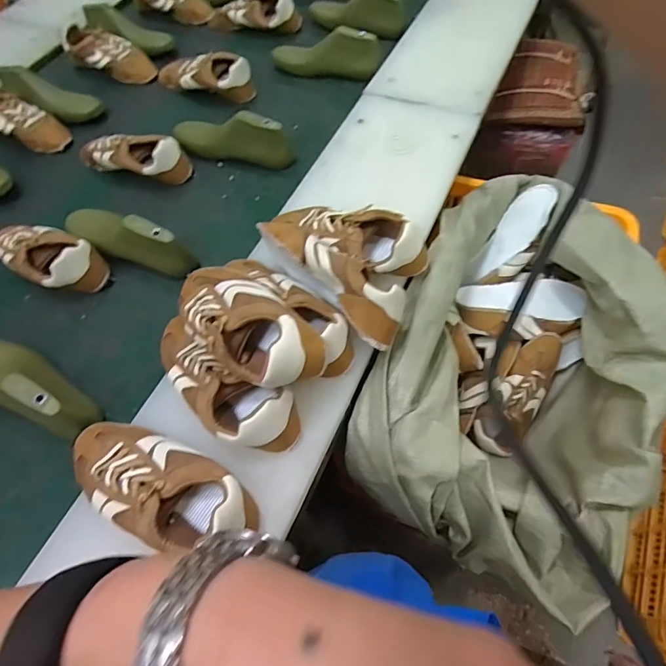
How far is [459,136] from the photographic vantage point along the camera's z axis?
0.791 metres

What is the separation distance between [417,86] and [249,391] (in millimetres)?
742

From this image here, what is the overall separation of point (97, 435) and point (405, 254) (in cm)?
45.8

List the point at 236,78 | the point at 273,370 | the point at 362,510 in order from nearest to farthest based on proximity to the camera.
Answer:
the point at 273,370
the point at 236,78
the point at 362,510

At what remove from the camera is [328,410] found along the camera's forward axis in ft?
1.818

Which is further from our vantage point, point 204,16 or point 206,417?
point 204,16

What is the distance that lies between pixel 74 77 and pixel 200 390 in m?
1.075

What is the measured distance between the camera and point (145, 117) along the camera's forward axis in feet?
3.348

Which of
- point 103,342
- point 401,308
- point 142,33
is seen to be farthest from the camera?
point 142,33

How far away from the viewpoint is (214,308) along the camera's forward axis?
52.3cm

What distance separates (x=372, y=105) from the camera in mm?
862

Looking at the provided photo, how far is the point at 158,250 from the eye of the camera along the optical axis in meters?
0.663

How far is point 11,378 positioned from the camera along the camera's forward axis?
1.753 ft

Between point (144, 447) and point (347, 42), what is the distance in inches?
36.23

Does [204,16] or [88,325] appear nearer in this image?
[88,325]

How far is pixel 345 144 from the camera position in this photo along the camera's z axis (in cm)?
81.4

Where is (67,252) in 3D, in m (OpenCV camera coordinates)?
(-0.417, -0.127, 0.679)

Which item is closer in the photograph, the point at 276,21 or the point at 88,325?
the point at 88,325

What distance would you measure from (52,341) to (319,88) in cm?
78.2

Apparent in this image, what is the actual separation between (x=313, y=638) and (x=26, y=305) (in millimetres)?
799

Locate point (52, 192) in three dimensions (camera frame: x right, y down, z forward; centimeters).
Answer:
(-58.2, -29.2, 89.8)

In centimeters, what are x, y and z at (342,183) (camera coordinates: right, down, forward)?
(1.7, -26.5, 76.5)

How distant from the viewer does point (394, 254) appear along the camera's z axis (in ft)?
1.934
